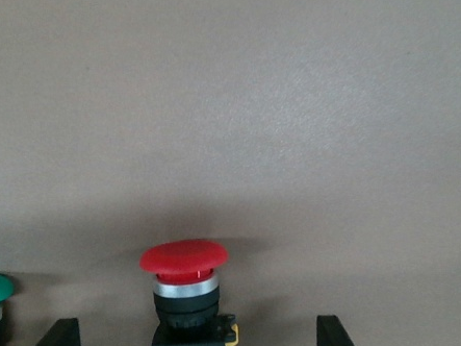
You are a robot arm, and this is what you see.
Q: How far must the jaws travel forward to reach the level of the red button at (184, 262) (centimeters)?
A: about 1.4 centimeters
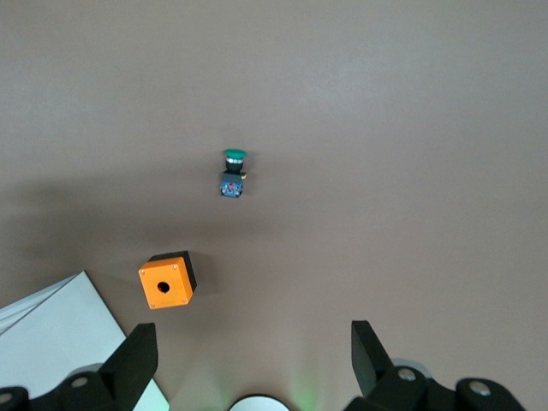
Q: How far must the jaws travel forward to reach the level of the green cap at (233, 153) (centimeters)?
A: about 39.9 centimeters
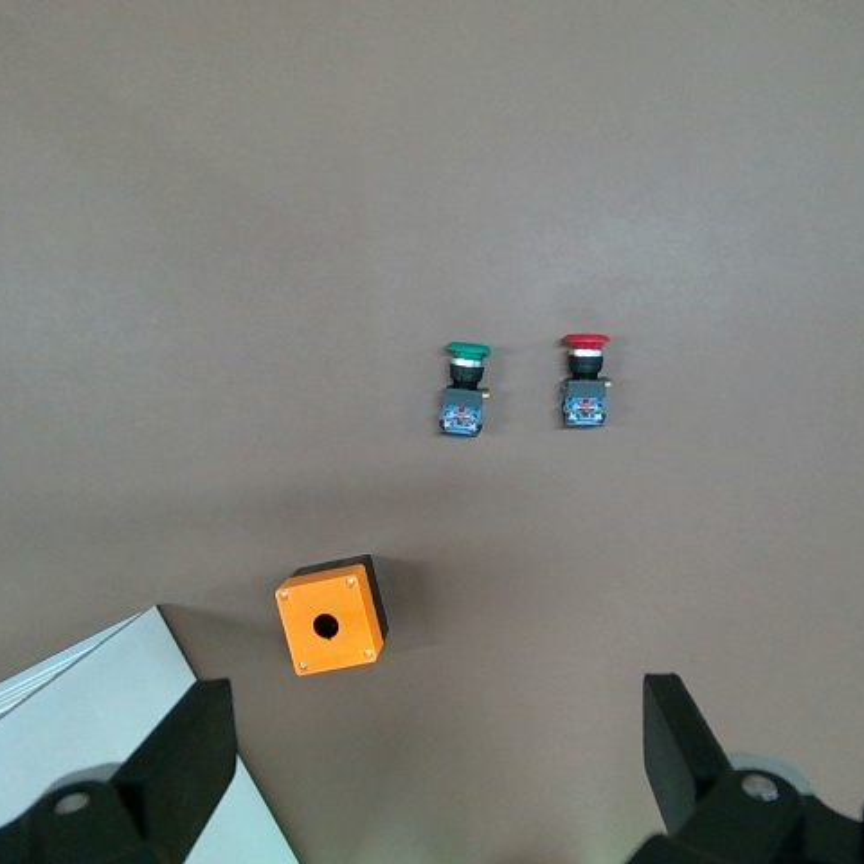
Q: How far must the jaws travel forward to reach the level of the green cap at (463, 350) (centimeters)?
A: about 43.9 centimeters
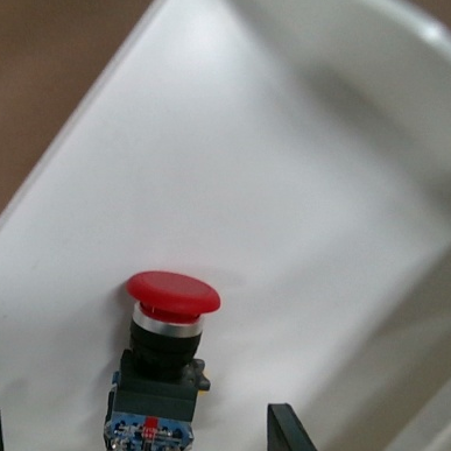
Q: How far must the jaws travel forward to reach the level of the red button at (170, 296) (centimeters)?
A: about 2.3 centimeters
